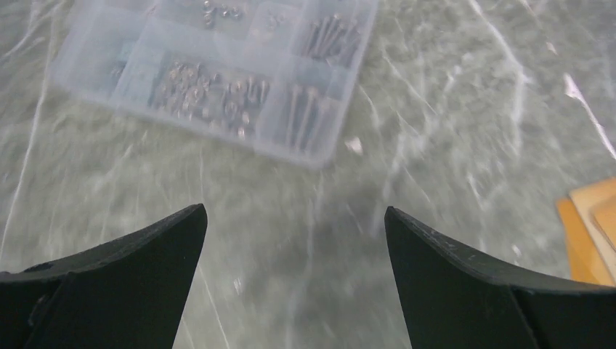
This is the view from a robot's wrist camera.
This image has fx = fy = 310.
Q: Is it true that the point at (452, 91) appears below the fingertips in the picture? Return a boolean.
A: False.
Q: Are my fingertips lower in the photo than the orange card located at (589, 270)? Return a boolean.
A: False.
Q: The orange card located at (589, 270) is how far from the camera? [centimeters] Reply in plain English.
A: Roughly 21.5 centimeters.
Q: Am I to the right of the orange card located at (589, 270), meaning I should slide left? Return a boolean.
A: False
